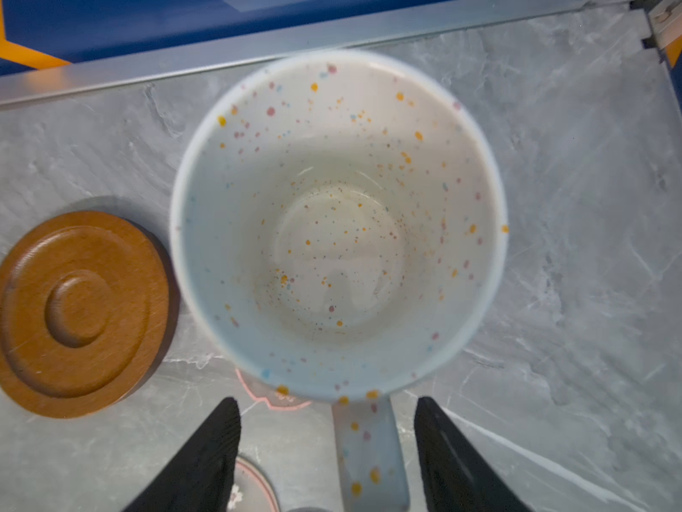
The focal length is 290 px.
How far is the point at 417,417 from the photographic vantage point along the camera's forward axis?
0.320 ft

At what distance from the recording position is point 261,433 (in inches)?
6.32

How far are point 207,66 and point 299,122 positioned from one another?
0.140 meters

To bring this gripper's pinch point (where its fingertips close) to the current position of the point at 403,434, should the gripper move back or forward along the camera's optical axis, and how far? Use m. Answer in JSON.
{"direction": "forward", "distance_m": 0.066}

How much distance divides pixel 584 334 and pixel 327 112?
0.181 m

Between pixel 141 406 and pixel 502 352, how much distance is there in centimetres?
20.8

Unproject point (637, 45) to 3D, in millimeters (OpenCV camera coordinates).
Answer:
(190, -127, 192)

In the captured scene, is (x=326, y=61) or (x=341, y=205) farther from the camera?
(x=341, y=205)

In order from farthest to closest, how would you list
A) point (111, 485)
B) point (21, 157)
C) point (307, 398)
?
point (21, 157)
point (111, 485)
point (307, 398)

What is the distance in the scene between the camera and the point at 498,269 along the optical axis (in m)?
0.074

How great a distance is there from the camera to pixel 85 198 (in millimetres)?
176

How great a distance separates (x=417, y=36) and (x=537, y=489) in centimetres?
25.9

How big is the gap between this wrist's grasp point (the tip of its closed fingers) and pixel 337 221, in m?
0.096

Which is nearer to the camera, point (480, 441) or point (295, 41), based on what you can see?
point (480, 441)

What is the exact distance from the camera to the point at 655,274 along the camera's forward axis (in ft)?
0.568

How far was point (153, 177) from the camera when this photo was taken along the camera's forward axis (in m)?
0.178

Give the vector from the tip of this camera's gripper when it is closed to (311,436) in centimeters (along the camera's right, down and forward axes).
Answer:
(-1.3, 4.5, 6.5)

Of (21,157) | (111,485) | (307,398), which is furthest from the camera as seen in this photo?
(21,157)

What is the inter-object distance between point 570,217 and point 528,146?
0.047 m

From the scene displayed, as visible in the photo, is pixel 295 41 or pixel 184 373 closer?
pixel 184 373

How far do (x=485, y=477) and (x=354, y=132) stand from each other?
0.339 ft

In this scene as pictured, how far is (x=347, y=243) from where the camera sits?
163 millimetres

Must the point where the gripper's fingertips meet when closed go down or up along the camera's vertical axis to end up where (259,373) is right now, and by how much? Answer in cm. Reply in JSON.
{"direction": "up", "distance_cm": 2.2}

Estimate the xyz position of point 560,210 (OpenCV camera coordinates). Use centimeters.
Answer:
(13.0, -2.5, 17.7)

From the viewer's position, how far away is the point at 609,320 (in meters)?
0.170

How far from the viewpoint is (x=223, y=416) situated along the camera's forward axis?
0.273 ft

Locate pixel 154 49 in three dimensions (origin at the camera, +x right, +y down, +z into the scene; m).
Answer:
(-0.142, -0.146, 0.207)
